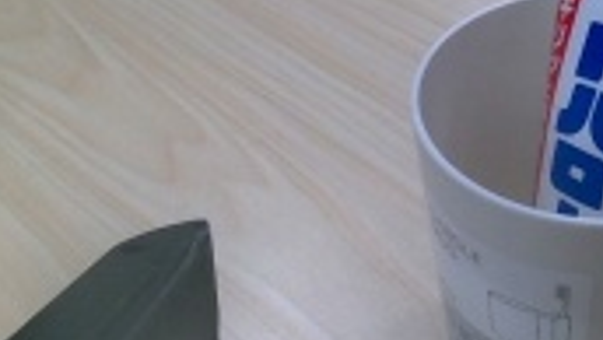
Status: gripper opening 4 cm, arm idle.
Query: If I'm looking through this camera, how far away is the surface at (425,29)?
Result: The estimated depth of the surface at (425,29) from the camera is 34 centimeters.
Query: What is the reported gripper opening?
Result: 4 cm
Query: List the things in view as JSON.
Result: ["white cup", "white item with blue and red markings", "wooden surface", "dark gripper finger"]
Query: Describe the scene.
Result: A white cup stands on a pale wood-grain surface at the right, with a white item bearing blue and red markings inside it. A dark, pointed gripper finger reaches in from the bottom left.
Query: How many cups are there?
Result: One cup
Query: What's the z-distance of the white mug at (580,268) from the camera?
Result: Along the camera's viewing axis, the white mug at (580,268) is 13 centimeters out.
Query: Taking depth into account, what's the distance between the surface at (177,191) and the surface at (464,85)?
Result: From the surface at (177,191) to the surface at (464,85) it is 15 centimeters.
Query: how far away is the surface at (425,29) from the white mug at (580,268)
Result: distance from the white mug at (580,268) to the surface at (425,29) is roughly 22 centimeters
